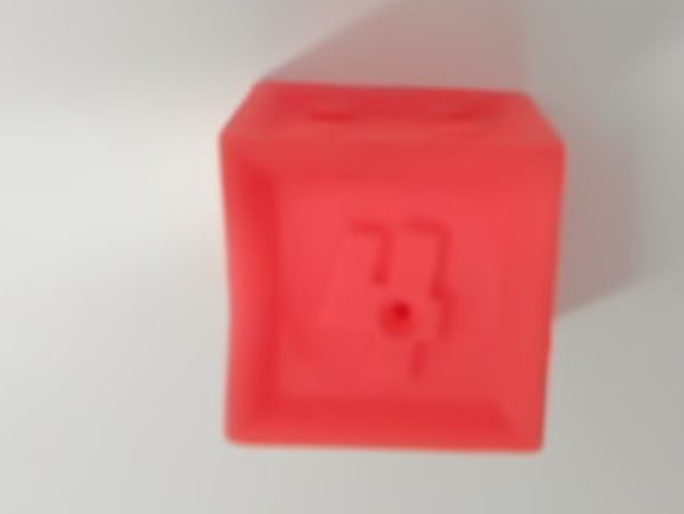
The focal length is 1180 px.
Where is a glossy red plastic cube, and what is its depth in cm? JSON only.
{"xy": [392, 210], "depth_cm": 18.8}
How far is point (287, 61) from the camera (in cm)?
22.9
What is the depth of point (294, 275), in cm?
19.1
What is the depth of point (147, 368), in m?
0.248
